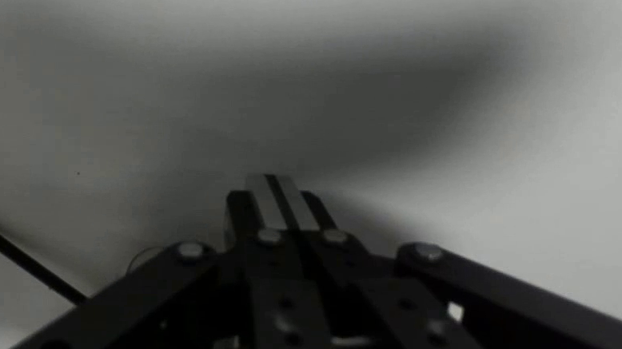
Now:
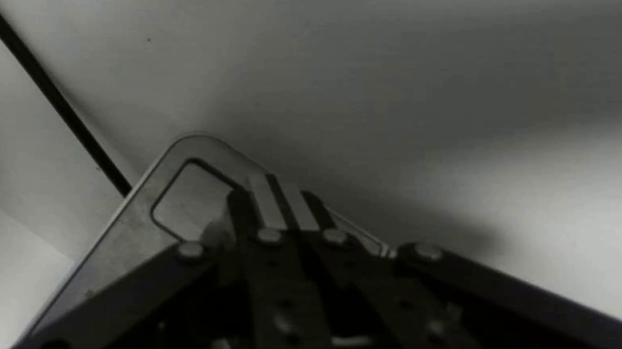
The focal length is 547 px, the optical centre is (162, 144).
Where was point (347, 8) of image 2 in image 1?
[248, 123]
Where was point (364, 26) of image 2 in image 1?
[266, 133]
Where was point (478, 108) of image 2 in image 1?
[372, 173]
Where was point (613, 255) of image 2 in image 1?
[505, 253]
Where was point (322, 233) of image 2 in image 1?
on the gripper
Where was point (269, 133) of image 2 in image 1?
[207, 226]
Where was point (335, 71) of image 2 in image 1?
[251, 169]
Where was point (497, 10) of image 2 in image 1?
[365, 106]
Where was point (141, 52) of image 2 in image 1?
[72, 185]
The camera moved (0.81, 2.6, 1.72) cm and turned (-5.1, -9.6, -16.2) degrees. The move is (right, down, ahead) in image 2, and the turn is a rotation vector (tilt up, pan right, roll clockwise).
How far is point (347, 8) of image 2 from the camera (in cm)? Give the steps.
Same point in image 1: (248, 123)
Lens distortion: small
Without the rotation = (248, 123) rotated by (5.1, 9.6, 16.2) degrees = (355, 112)
Parallax in y = 112 - 8 = 104 px
Pixels from centre = 112 - 144 = -32 px
Depth = (focal length × move down - pixels from centre × move ahead) / parallax = (547 × 2.6 - (-32) × 1.72) / 104 = (1422.2 - (-55.04)) / 104 = 1477.24 / 104 = 14.2 cm
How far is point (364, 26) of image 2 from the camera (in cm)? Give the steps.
Same point in image 1: (266, 133)
Lens distortion: small
Without the rotation = (266, 133) rotated by (5.1, 9.6, 16.2) degrees = (370, 127)
Parallax in y = 127 - 26 = 101 px
Pixels from centre = 127 - 144 = -17 px
Depth = (focal length × move down - pixels from centre × move ahead) / parallax = (547 × 2.6 - (-17) × 1.72) / 101 = (1422.2 - (-29.24)) / 101 = 1451.44 / 101 = 14.4 cm
